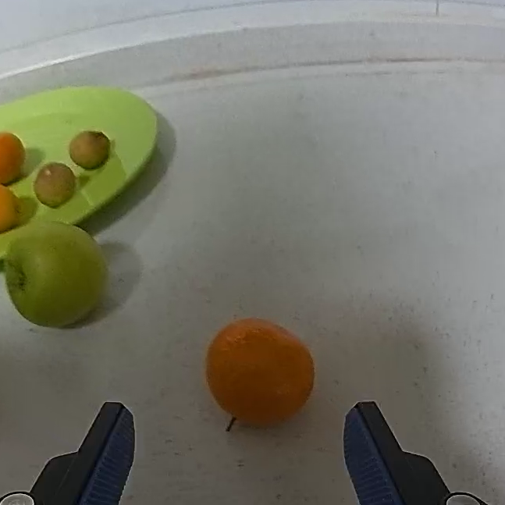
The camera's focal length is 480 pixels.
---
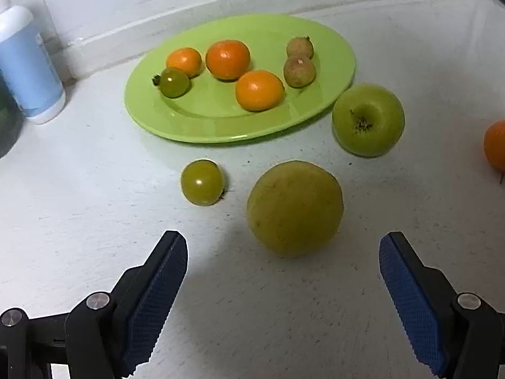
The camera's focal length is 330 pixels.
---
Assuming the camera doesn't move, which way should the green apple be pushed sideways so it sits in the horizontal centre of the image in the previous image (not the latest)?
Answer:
right
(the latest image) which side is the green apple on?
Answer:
right
